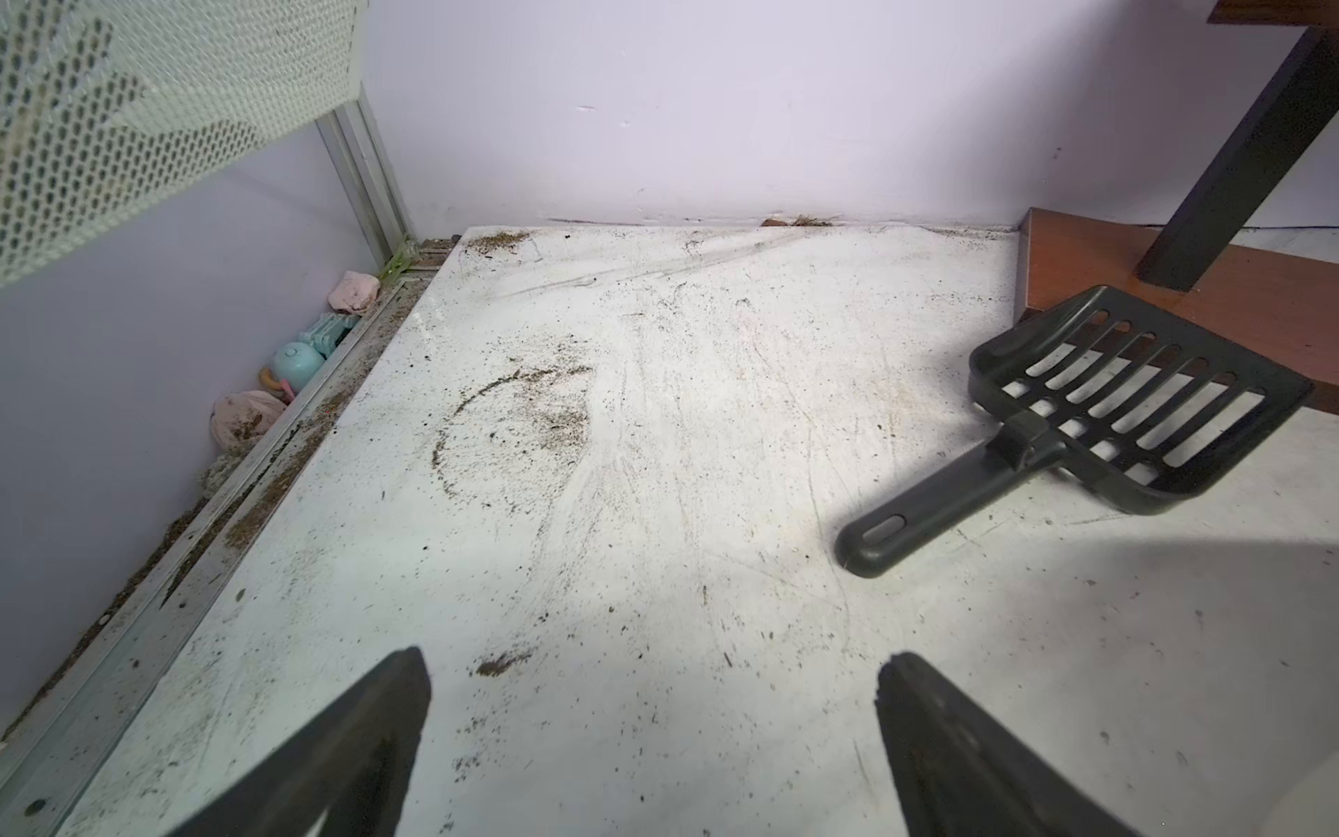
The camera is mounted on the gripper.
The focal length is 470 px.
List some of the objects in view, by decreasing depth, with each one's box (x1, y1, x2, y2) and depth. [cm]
pink cloth: [328, 271, 379, 315]; 37.1 cm
teal toy: [298, 312, 360, 357]; 34.1 cm
teal toy: [271, 342, 325, 393]; 31.4 cm
pink cloth: [211, 390, 285, 450]; 29.1 cm
black slotted litter scoop: [835, 286, 1313, 578]; 24.1 cm

